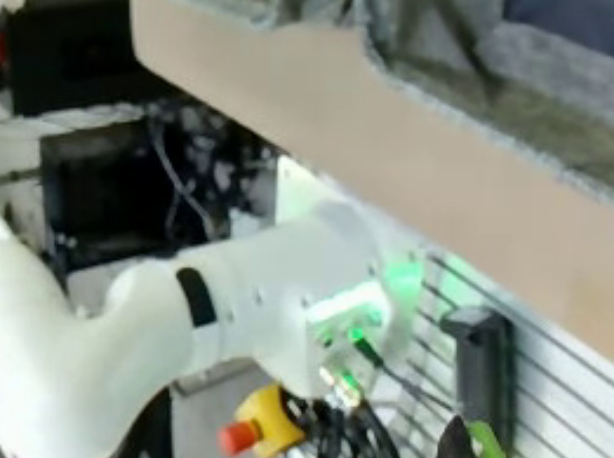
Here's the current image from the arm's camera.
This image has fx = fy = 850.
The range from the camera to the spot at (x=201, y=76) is 30.3 in.
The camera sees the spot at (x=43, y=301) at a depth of 27.4 in.
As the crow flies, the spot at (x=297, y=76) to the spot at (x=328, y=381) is 13.4 in.
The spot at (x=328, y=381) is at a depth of 33.5 in.
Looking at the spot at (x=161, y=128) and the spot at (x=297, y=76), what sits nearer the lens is the spot at (x=297, y=76).
